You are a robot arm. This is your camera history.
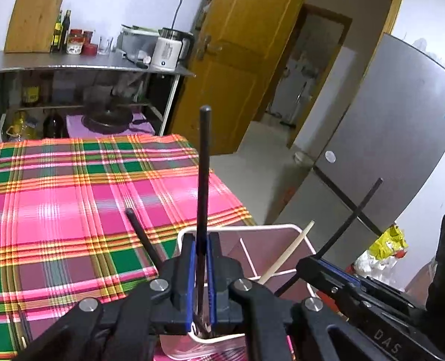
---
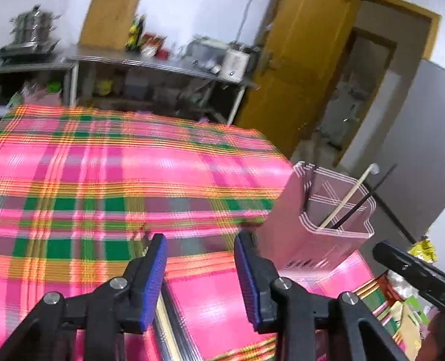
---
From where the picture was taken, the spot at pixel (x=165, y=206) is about 339 mm away.
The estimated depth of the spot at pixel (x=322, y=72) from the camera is 1683 mm.
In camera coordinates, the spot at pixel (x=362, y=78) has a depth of 2880 mm.
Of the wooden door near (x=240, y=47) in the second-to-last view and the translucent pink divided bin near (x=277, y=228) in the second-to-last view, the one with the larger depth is the wooden door.
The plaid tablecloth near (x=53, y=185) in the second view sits 280 mm from the camera.
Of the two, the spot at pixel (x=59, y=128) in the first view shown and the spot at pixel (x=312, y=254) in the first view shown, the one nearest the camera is the spot at pixel (x=312, y=254) in the first view shown.
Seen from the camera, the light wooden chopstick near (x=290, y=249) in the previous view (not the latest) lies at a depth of 191 mm.
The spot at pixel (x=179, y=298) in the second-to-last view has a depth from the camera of 73 mm.
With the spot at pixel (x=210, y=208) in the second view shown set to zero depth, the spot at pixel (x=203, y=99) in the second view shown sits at 1269 mm.
